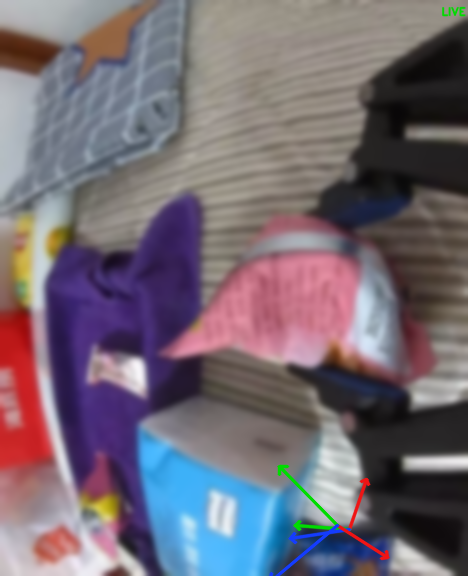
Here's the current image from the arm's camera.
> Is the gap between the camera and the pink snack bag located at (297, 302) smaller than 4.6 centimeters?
No
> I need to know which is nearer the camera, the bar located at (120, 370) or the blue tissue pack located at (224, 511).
The blue tissue pack
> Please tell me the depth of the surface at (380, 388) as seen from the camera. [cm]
7.1 centimeters
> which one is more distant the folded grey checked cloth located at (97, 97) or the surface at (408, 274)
The folded grey checked cloth located at (97, 97)
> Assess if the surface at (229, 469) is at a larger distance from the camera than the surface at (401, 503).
Yes
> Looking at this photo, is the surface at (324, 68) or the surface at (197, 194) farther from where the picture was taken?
The surface at (197, 194)
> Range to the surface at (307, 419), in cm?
13.0 centimeters
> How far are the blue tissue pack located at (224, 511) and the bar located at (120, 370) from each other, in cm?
12.7 centimeters
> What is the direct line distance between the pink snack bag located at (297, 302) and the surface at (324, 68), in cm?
14.0 centimeters
